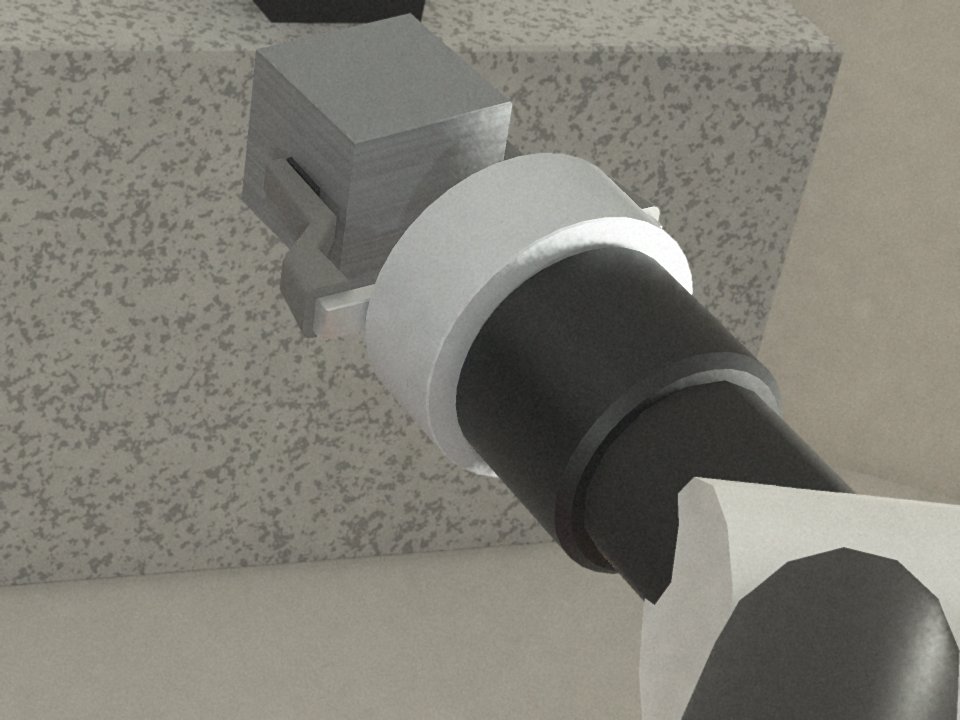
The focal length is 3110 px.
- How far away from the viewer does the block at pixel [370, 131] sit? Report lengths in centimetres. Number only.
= 83.7
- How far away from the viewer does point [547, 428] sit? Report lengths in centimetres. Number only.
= 76.3
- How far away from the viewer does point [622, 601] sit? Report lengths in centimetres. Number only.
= 308.8
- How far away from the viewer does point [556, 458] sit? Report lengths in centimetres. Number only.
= 76.0
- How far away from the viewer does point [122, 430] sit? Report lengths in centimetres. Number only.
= 285.0
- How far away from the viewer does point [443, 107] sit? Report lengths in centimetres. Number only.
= 85.1
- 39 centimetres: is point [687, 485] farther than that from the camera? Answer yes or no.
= yes
